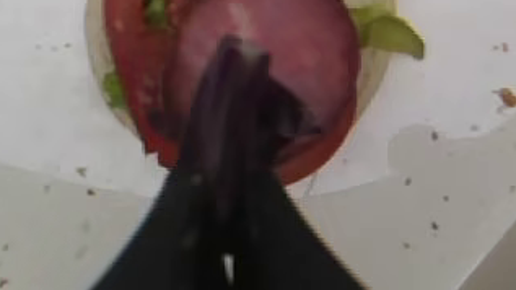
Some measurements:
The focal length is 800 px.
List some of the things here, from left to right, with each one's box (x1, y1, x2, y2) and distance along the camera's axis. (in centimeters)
1. green lettuce piece: [103, 70, 129, 109]; 24.0 cm
2. red tomato slice: [277, 103, 356, 186]; 22.9 cm
3. green lettuce piece: [350, 5, 425, 60]; 24.3 cm

